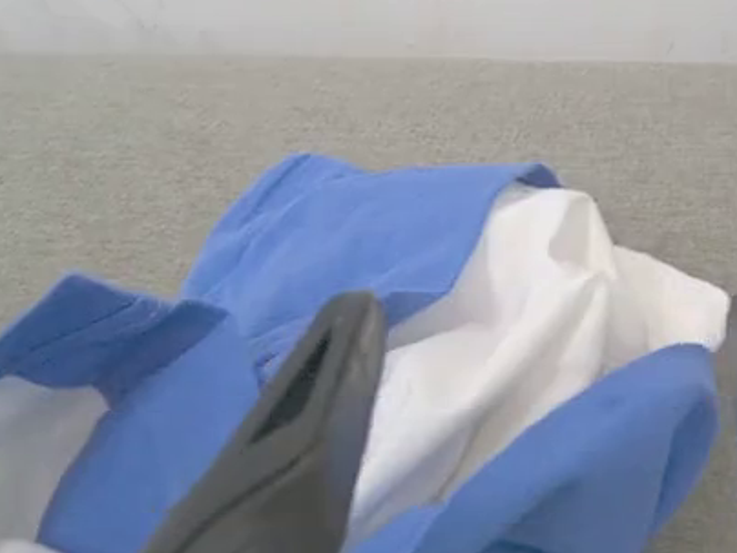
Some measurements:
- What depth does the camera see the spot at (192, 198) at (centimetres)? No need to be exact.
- approximately 39 cm
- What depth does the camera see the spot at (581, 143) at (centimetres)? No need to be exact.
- approximately 37 cm
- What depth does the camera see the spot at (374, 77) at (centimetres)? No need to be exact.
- approximately 45 cm
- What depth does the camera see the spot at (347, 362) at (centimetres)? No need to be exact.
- approximately 10 cm
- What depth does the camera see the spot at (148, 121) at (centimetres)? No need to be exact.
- approximately 45 cm
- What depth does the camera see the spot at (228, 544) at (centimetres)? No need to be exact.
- approximately 8 cm
